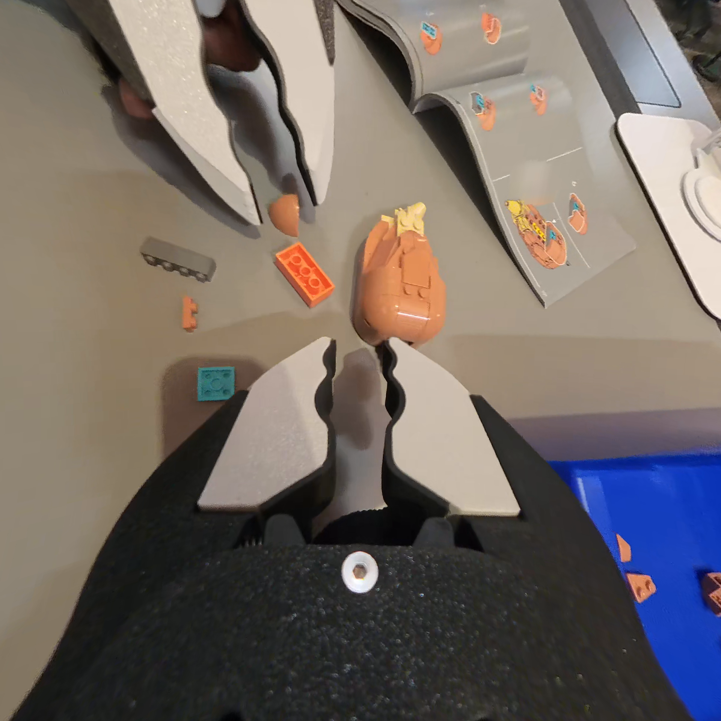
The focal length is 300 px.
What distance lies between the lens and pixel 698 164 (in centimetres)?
31.4

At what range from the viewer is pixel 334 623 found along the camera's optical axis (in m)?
0.044

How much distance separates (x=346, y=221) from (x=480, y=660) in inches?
7.91

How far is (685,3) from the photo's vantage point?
8.316 feet

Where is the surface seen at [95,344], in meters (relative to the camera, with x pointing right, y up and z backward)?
(-0.122, 0.007, -0.140)

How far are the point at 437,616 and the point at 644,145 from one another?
1.476ft

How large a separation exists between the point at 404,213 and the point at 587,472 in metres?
0.160

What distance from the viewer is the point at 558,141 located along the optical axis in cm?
24.1

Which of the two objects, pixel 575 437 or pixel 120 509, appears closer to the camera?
pixel 120 509

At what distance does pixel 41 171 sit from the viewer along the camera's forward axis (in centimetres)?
15.2

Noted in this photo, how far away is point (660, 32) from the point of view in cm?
38.5

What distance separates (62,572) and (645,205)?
1.562 feet

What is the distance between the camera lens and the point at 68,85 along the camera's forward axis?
0.546ft

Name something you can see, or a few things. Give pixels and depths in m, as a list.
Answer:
- built tan model (398, 288): 0.151 m
- blue bin (643, 507): 0.194 m

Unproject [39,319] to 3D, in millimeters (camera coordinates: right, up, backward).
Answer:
(-144, 18, -136)

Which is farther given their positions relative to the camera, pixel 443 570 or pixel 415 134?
pixel 415 134

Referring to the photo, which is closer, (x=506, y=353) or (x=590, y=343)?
(x=506, y=353)

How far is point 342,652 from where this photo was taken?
0.042m
